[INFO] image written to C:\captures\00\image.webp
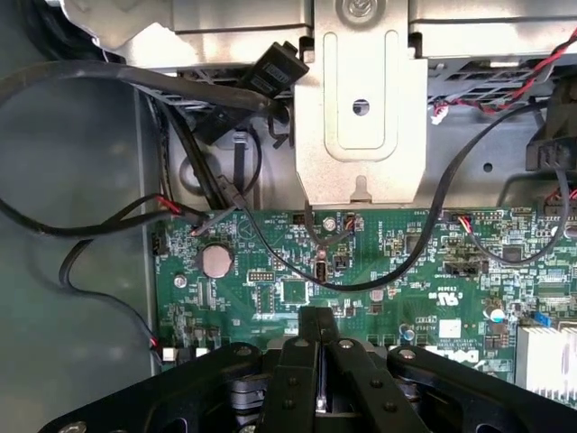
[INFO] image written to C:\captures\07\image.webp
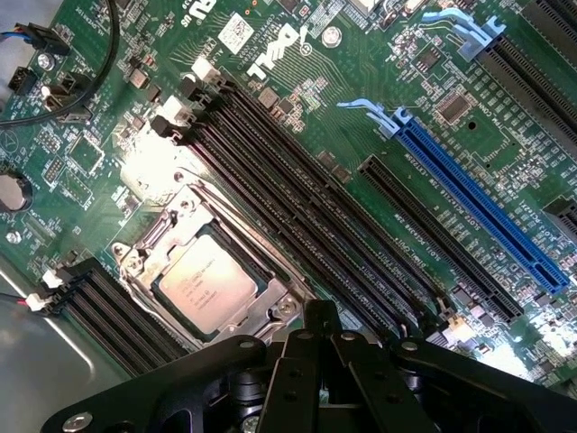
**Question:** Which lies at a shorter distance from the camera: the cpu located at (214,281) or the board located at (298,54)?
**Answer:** the board

